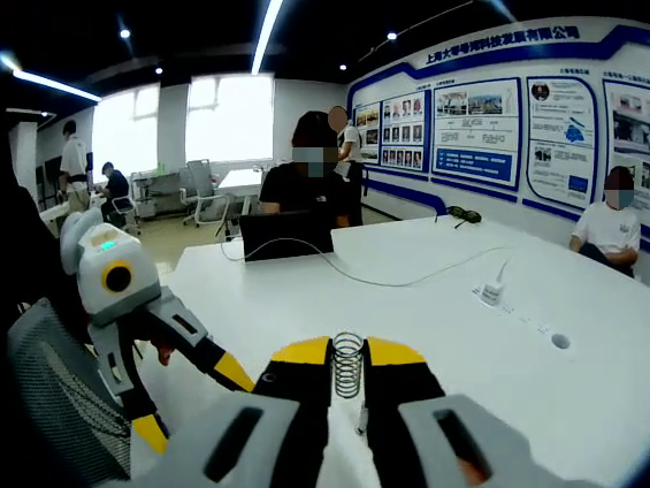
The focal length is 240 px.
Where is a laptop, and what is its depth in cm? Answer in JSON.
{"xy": [300, 225], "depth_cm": 55.8}
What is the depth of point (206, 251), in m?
0.585
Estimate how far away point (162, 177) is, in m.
3.353
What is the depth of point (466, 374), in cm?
23.9
